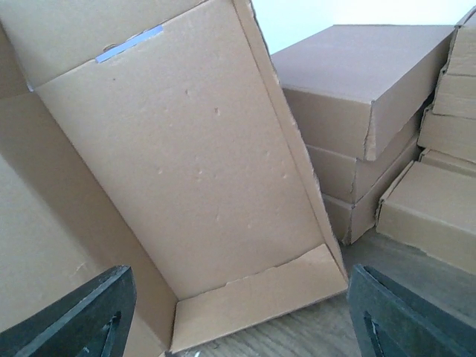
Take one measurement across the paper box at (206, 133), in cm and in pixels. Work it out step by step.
Actual span: about 17.7 cm
Edges: (95, 176), (285, 103)
Apparent span = sqrt((285 - 95)^2 + (176 - 103)^2) = 204 px
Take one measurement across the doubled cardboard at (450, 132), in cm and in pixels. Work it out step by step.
Actual span: about 4.7 cm
Edges: (446, 152), (455, 116)
Apparent span = sqrt((455 - 446)^2 + (152 - 116)^2) = 37 px
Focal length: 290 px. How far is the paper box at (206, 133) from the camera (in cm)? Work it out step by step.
Distance from the camera = focal length * actual span / apparent span = 290 * 17.7 / 204 = 25.2 cm
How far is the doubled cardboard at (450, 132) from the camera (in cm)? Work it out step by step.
Distance from the camera = focal length * actual span / apparent span = 290 * 4.7 / 37 = 36.8 cm
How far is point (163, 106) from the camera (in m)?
0.24
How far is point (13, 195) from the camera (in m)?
0.20
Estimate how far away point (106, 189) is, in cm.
26.5
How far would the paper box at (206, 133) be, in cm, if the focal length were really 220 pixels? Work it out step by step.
Distance from the camera = focal length * actual span / apparent span = 220 * 17.7 / 204 = 19.1 cm
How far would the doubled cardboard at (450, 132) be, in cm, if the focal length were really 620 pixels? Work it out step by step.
Distance from the camera = focal length * actual span / apparent span = 620 * 4.7 / 37 = 78.8 cm
